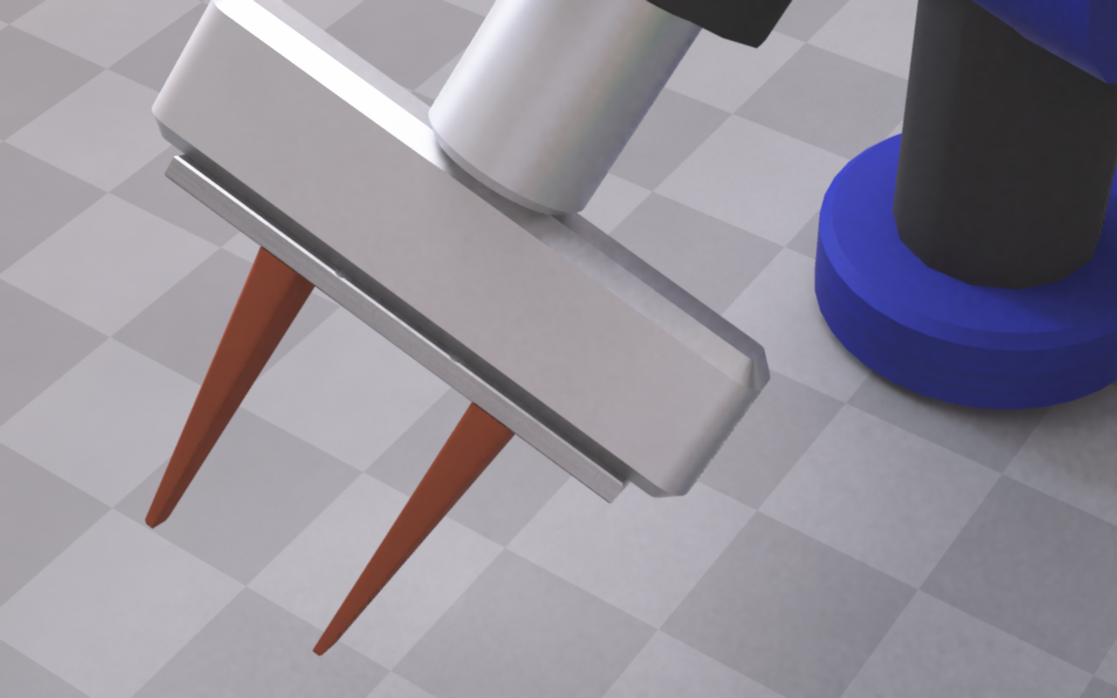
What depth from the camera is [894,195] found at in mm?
683

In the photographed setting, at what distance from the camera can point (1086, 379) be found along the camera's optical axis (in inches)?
25.53

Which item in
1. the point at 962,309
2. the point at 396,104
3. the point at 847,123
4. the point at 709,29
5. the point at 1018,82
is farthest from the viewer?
the point at 847,123

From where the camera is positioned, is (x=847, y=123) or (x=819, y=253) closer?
(x=819, y=253)

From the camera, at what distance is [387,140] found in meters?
0.453

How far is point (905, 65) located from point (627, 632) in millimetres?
309

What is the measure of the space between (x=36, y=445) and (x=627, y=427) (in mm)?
279

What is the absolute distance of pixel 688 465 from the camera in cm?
45.0

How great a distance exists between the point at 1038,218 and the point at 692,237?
0.464ft

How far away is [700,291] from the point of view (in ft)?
2.302

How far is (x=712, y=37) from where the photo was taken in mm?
813

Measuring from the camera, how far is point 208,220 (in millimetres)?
737

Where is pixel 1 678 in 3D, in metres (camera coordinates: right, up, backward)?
(-0.166, -0.098, -0.587)

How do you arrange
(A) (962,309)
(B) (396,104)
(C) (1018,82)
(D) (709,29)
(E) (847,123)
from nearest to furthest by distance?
(D) (709,29)
(B) (396,104)
(C) (1018,82)
(A) (962,309)
(E) (847,123)

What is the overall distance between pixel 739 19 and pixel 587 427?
0.328 ft

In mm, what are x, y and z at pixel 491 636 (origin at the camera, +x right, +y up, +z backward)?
(-20, -87, -593)

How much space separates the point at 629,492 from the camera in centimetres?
63.4

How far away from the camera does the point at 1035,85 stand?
1.937ft

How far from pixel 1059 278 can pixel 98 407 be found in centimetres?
32.5

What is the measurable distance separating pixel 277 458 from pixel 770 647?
0.575 ft

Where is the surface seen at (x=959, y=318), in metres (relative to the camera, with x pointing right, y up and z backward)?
(0.130, 0.010, -0.638)

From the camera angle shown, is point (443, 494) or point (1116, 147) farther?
point (1116, 147)
